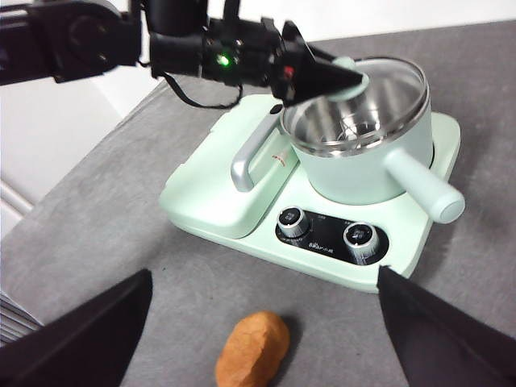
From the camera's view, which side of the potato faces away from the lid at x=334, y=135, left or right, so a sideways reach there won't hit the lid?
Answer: Left.
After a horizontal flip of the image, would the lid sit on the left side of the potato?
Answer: Yes.
